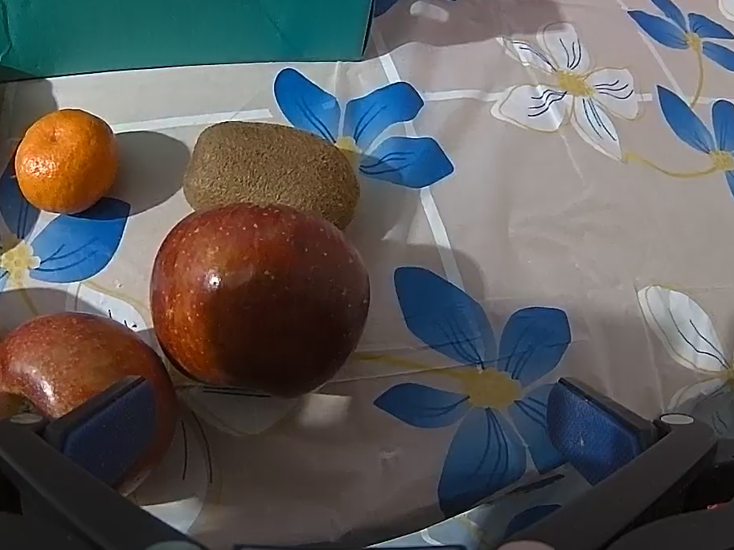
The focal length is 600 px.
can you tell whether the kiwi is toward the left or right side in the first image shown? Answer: left
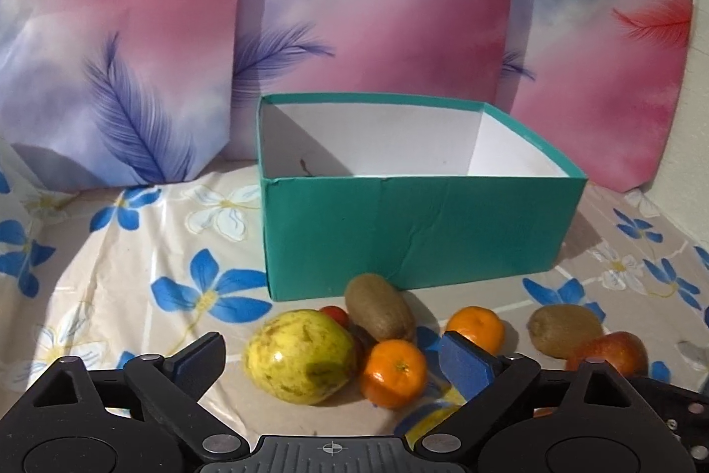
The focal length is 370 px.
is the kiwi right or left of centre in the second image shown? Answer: right
